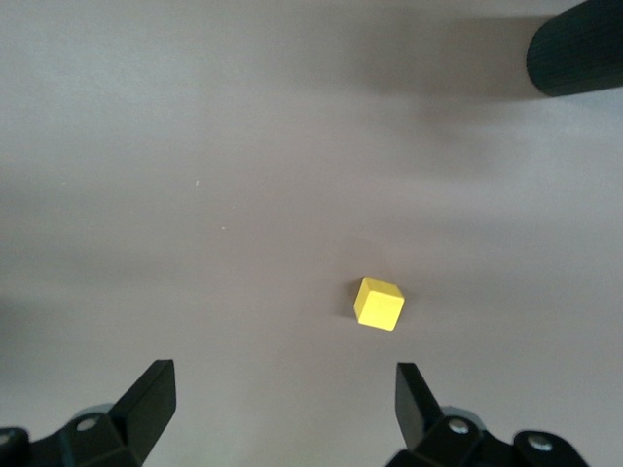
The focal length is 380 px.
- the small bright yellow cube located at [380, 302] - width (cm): 6.0
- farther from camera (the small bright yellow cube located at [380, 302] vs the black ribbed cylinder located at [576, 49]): small bright yellow cube
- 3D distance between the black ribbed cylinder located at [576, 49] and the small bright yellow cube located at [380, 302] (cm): 33.7
